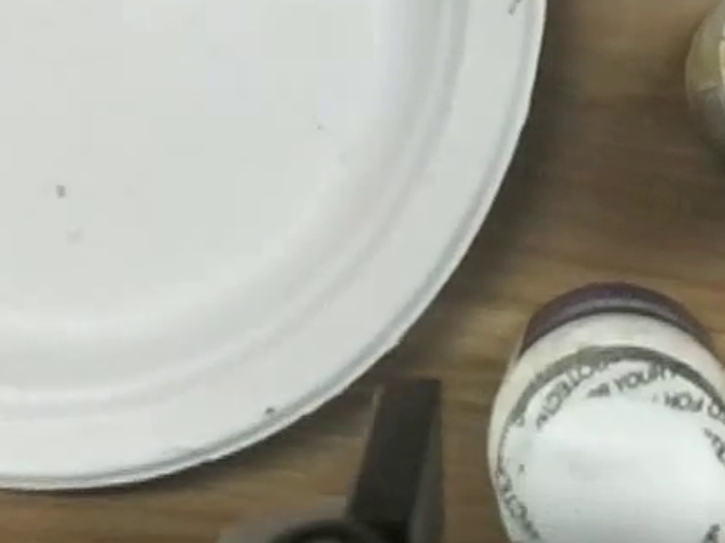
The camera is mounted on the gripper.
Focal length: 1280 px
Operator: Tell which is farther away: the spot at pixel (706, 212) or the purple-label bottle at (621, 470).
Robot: spot at pixel (706, 212)
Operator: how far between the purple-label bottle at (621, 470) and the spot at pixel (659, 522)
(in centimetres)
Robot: 1.0
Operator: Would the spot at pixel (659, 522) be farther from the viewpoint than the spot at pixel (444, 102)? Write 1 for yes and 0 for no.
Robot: 0
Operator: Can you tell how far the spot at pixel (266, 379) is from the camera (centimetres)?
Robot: 27.3
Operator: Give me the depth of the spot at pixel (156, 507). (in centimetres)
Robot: 30.0
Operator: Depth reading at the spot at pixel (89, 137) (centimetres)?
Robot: 29.2
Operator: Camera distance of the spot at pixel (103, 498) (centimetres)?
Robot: 30.2
